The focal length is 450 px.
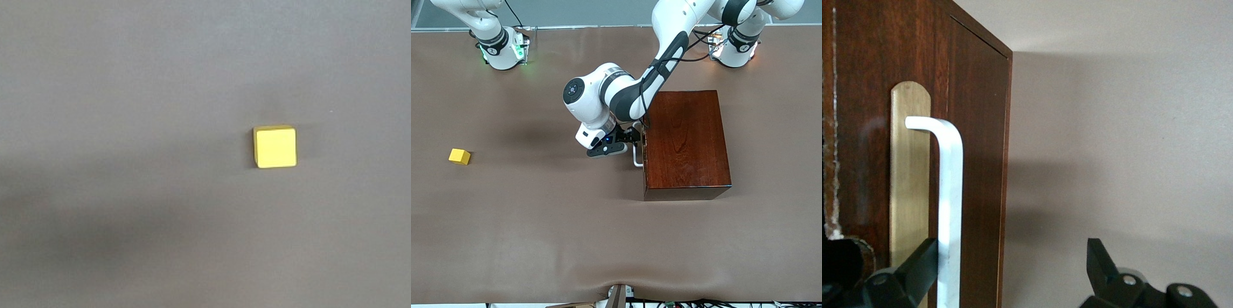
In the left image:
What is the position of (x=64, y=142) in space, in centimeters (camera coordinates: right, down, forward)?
(-19.8, -1.5, 63.9)

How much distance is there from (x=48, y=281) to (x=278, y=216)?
358mm

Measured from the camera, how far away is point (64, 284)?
0.679 metres

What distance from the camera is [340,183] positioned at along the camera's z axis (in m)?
0.641

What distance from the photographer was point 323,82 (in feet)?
2.023

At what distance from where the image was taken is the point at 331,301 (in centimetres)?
67.4

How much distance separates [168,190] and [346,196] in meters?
0.254

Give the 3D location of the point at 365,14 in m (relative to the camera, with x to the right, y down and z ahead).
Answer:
(0.213, -0.185, 0.599)

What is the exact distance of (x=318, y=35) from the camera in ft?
1.986

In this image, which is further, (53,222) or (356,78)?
(53,222)

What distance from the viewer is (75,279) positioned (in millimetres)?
676

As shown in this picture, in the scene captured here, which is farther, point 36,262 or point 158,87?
point 36,262

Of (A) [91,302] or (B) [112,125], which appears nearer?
(B) [112,125]

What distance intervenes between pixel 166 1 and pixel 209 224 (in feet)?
1.034

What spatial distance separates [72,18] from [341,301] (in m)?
0.561

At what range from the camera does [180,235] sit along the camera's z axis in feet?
2.166

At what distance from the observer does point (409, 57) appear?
1.992 feet

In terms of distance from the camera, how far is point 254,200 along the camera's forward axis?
25.54 inches

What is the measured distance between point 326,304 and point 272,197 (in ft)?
0.619

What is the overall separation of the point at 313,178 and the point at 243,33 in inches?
8.87

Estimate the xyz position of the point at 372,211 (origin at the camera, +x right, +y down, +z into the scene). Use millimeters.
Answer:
(242, 84, 647)
